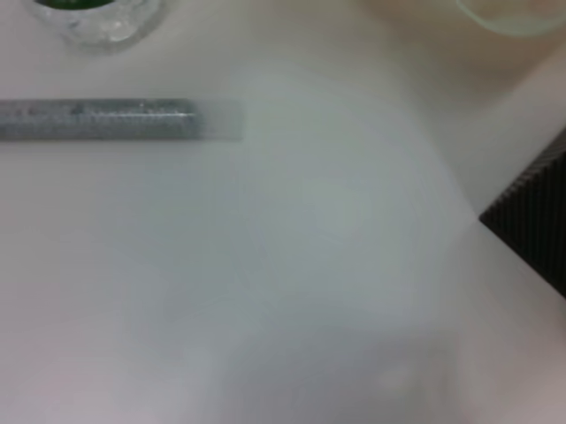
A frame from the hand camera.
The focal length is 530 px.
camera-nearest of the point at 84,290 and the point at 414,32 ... point at 84,290
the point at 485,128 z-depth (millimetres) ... 223
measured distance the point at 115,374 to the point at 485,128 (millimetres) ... 172
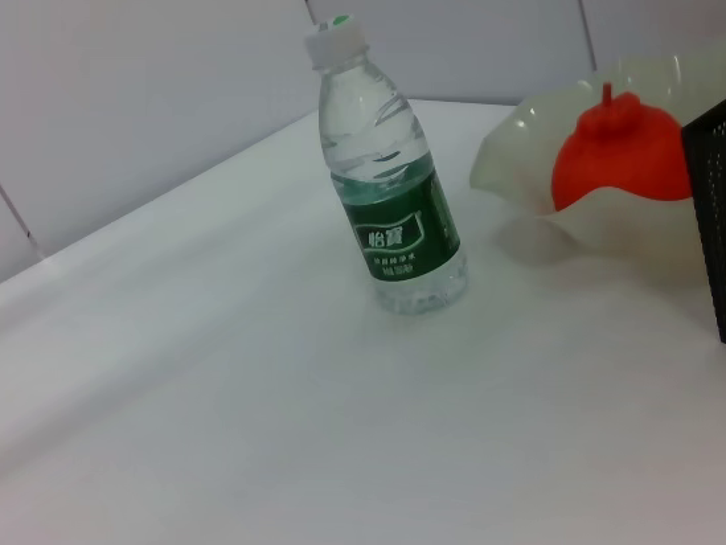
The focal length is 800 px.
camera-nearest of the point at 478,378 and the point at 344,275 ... point at 478,378
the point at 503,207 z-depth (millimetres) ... 577
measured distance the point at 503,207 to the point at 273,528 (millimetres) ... 298
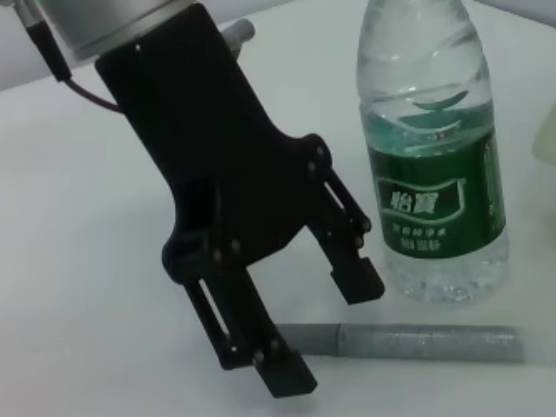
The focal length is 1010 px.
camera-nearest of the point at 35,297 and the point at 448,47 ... point at 448,47
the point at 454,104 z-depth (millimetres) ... 422
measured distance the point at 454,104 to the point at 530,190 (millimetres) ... 145
